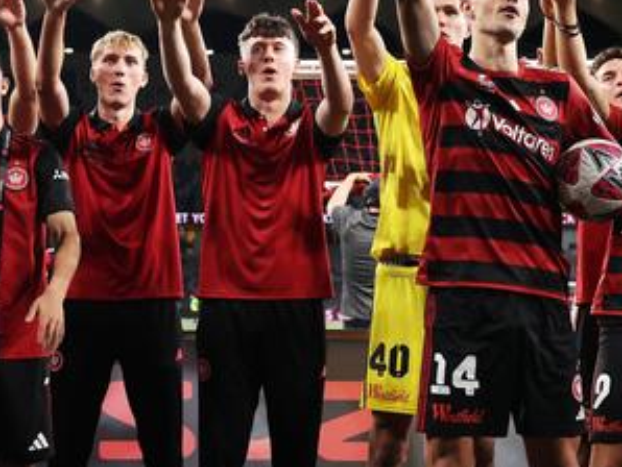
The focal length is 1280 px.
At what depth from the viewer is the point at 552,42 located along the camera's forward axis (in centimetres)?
511

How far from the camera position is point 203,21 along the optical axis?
2597 cm

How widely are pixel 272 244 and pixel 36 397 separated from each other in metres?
1.07

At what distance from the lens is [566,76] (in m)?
4.30

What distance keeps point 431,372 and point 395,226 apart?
50.6 inches

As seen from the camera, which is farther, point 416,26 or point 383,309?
point 383,309

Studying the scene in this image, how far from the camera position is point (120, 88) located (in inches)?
221

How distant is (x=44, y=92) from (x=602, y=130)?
8.16 feet

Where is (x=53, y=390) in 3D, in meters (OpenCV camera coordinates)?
(-1.08, 0.67, 5.58)

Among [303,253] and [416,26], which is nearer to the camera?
[416,26]

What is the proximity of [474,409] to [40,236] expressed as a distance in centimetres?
207

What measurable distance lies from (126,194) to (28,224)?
0.61 m

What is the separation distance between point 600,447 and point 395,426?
836 mm

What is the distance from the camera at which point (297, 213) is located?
529cm

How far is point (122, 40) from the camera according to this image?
568cm

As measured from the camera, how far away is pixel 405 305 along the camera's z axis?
5078 mm

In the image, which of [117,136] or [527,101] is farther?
[117,136]

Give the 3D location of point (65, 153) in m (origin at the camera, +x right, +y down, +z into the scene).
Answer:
(-1.06, -0.35, 5.68)

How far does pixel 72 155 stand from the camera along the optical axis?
5694 millimetres

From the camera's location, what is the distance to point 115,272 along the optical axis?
217 inches

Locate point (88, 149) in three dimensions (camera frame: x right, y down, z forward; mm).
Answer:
(-958, -368, 5654)
